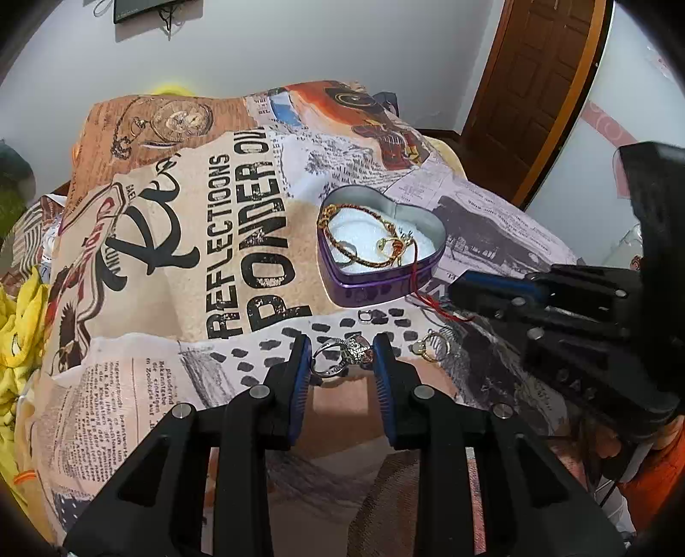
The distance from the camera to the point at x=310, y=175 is two hundred forty-seven millimetres.
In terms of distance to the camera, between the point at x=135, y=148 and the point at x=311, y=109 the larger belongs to the point at x=311, y=109.
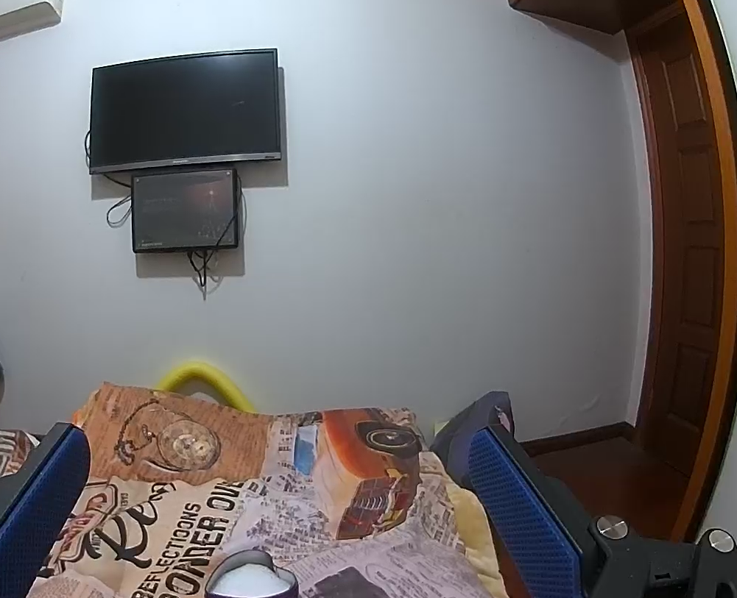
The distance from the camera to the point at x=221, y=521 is five hundred fifty-eight millimetres.
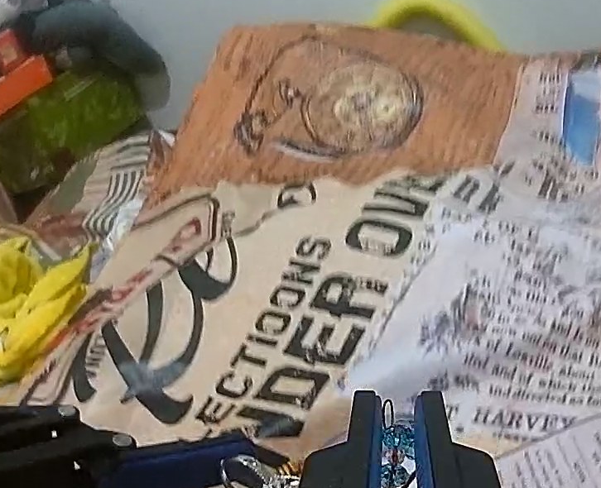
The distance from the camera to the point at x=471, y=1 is one thousand one hundred fifty-three millimetres.
